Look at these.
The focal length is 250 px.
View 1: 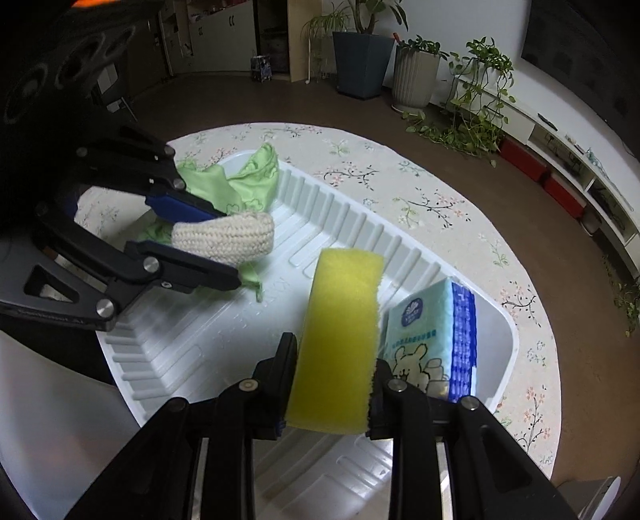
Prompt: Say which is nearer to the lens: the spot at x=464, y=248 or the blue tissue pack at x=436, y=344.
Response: The blue tissue pack at x=436, y=344.

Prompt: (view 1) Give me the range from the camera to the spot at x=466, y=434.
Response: ~5.1 cm.

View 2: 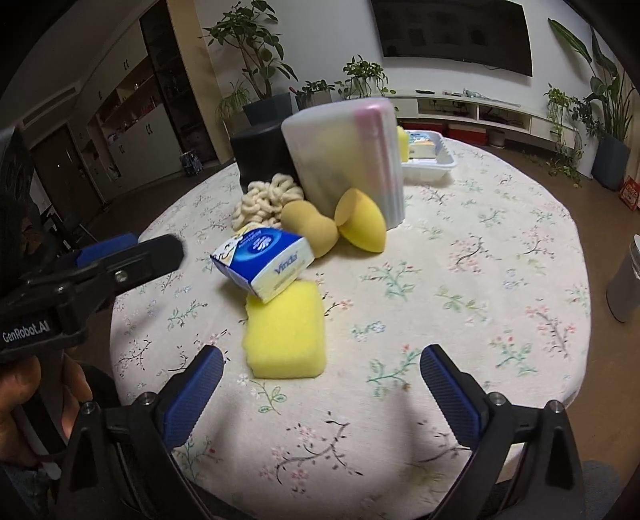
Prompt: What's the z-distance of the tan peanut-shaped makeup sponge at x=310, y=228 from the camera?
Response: ~20.5 cm.

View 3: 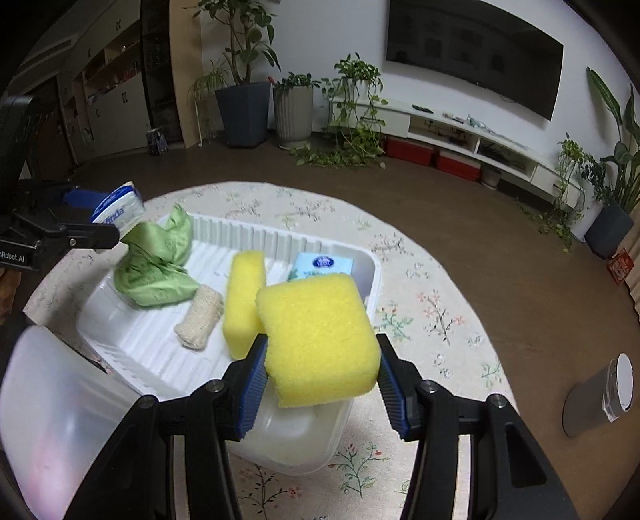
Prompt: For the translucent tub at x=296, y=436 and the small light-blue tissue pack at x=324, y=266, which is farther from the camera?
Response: The small light-blue tissue pack.

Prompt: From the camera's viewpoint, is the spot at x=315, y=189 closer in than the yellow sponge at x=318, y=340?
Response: No.

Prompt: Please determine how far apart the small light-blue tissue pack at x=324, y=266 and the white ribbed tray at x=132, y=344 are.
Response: ~20.4 cm.

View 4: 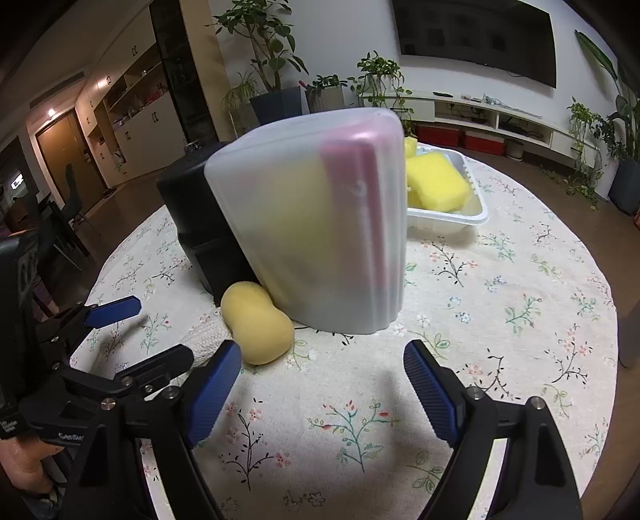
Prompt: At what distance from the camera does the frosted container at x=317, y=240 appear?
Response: ~11.4 cm.

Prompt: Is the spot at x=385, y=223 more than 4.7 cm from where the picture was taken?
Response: Yes.

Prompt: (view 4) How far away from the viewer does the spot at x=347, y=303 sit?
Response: ~14.1 cm.

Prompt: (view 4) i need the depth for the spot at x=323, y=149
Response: ~8.5 cm.

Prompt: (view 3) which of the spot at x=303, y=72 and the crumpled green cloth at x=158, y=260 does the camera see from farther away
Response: The spot at x=303, y=72.

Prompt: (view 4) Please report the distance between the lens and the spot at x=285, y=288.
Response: ~14.8 cm.

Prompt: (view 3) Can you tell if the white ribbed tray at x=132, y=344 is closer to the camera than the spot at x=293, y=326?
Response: No.

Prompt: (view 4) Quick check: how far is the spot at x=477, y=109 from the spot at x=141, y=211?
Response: ~301.8 cm.

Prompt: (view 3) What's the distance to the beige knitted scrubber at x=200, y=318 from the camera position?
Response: ~19.3 cm.

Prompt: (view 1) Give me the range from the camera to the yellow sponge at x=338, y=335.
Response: ~8.6 cm.

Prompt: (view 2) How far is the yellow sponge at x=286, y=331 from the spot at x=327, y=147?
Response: ~15.6 cm.

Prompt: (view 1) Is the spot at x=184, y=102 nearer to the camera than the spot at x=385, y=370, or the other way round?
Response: The spot at x=385, y=370.

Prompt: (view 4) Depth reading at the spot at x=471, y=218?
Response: ~17.8 cm.

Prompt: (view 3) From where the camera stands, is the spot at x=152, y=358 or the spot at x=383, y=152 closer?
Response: The spot at x=152, y=358.

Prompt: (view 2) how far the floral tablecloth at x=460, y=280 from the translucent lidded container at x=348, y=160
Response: ~13.9 cm.

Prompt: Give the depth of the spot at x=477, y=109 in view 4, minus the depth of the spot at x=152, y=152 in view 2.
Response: -97.1 cm.

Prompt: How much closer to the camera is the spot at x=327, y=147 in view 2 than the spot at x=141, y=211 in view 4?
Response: 157.8 cm.

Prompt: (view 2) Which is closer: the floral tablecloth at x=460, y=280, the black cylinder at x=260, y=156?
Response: The floral tablecloth.

